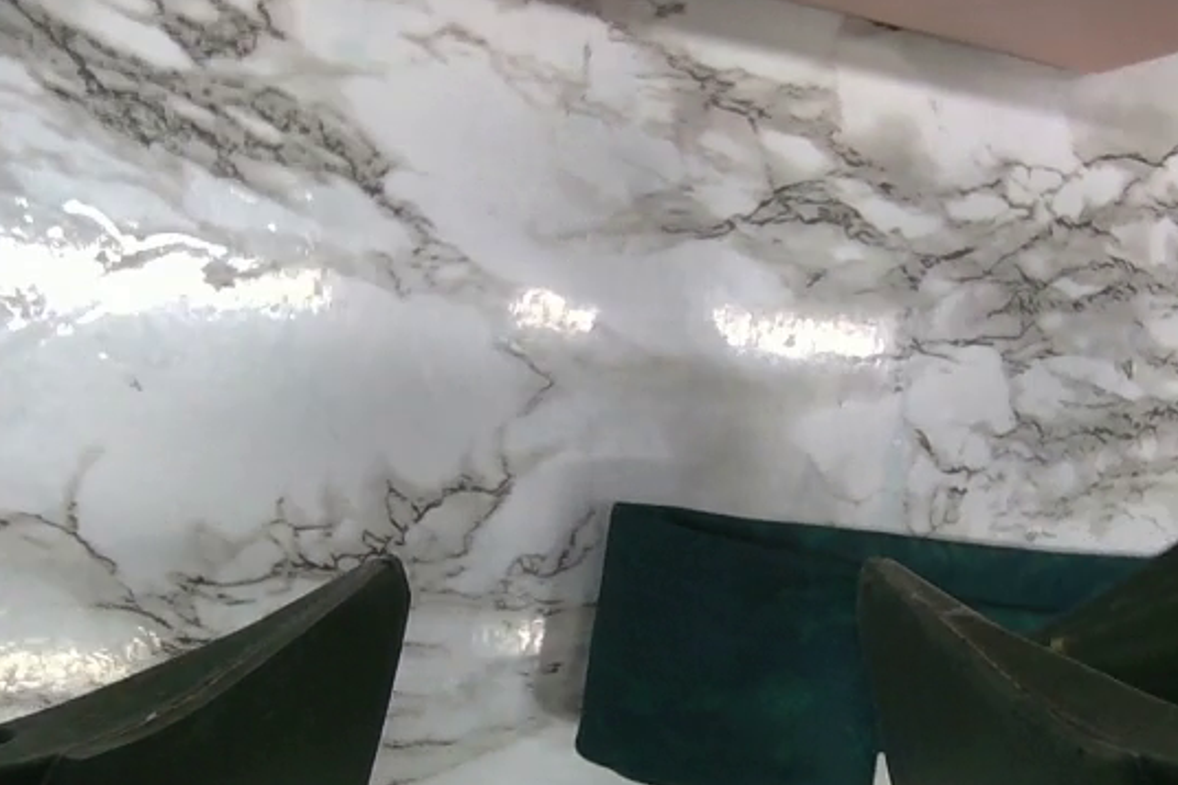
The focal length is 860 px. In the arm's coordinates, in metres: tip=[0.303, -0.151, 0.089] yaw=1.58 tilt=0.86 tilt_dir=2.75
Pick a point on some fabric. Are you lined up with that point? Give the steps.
Fabric: pixel (728, 687)
Going straight down, the gripper lands at: (510, 518)
Gap right in the image ≈ 0.038 m
Gap up in the image ≈ -0.034 m
Image right, in the arm's axes = (cos(yaw), sin(yaw)) = (cos(1.58), sin(1.58)) = (-0.009, 1.000)
Image up, in the arm's axes = (-sin(yaw), cos(yaw)) = (-1.000, -0.009)
Move = gap right * image right + gap up * image up = 0.038 * (-0.009, 1.000) + (-0.034) * (-1.000, -0.009) = (0.034, 0.038) m
New position = tip + move = (0.303, -0.151) + (0.034, 0.038) = (0.337, -0.113) m
Distance to move = sqrt(0.034^2 + 0.038^2) = 0.051 m
Lined up (within 0.02 m)? 0.051 >= 0.02, so no
